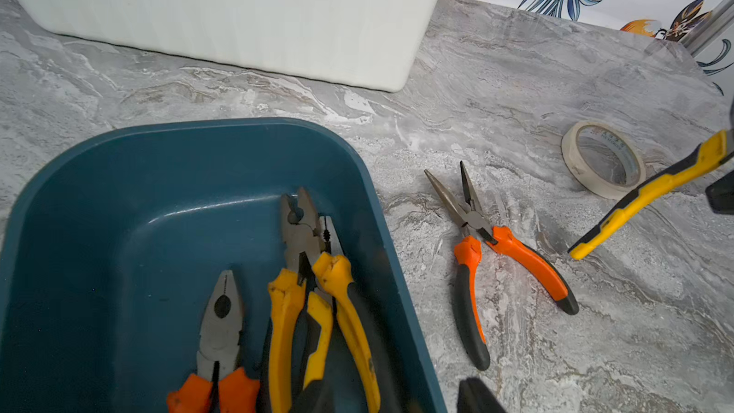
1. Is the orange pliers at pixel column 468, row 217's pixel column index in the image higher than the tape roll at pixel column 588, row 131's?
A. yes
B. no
B.
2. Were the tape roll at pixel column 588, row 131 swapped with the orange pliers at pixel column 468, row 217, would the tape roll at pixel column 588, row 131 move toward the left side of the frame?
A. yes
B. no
A.
